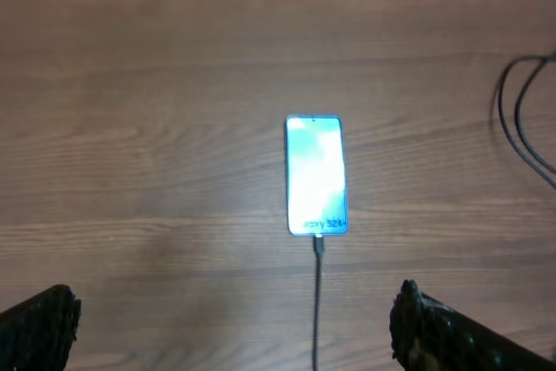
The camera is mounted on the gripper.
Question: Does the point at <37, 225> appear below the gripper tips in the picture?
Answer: no

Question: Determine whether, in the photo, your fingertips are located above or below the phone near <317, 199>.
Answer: below

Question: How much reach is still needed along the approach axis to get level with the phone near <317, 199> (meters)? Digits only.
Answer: 0.313

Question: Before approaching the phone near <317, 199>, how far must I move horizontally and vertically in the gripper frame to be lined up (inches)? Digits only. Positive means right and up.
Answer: [4.0, -5.3]

